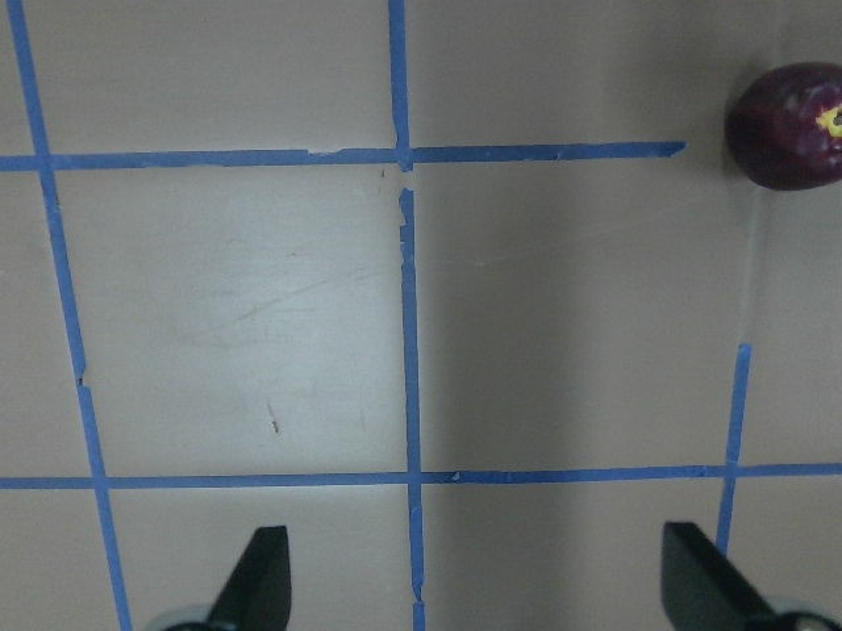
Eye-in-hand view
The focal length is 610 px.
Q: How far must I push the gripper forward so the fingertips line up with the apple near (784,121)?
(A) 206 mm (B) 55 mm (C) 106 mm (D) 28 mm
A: A
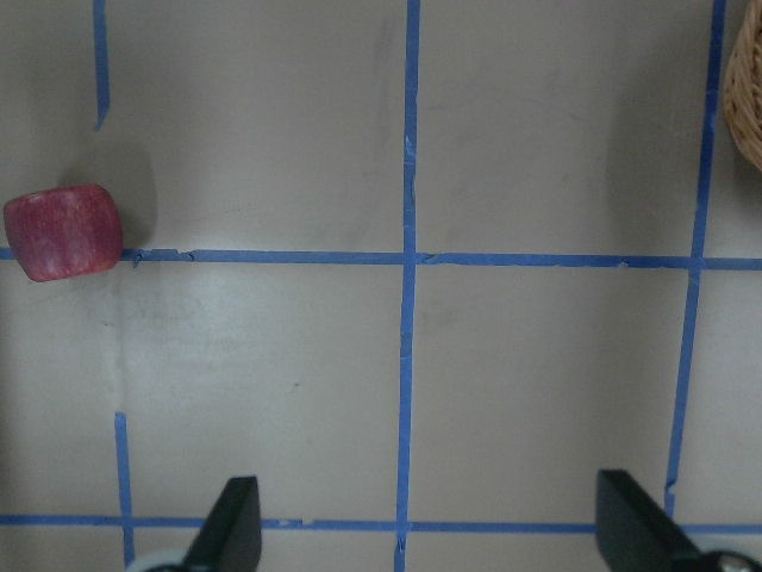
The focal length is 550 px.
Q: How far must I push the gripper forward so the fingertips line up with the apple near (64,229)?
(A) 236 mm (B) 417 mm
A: A
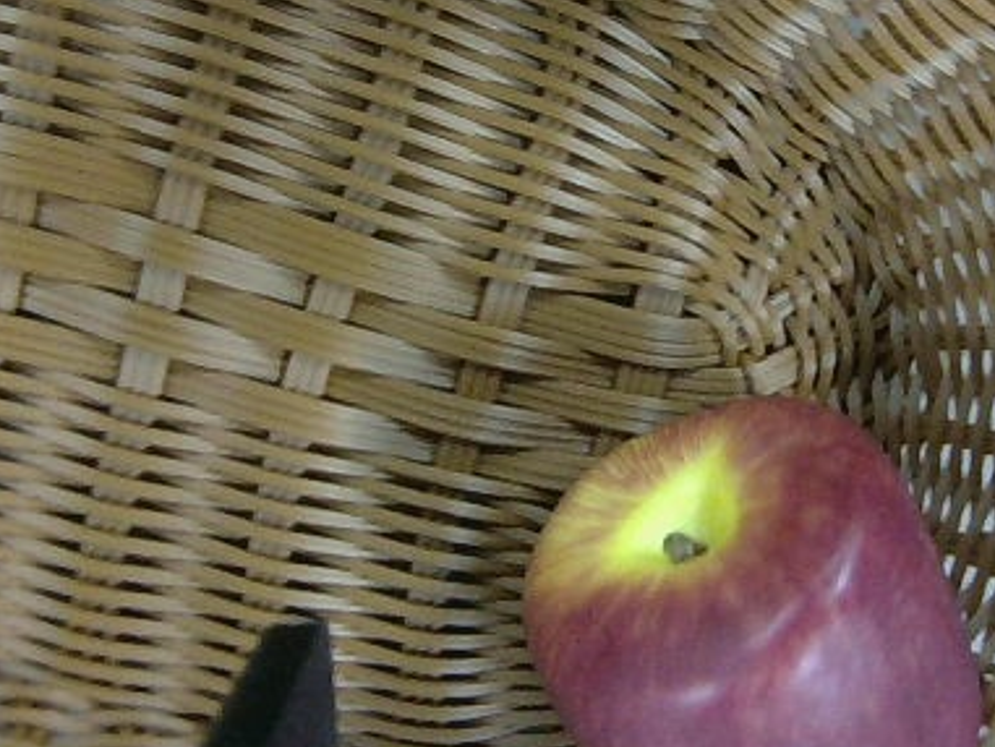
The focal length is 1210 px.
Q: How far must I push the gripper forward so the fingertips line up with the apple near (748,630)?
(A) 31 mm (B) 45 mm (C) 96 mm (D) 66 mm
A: B
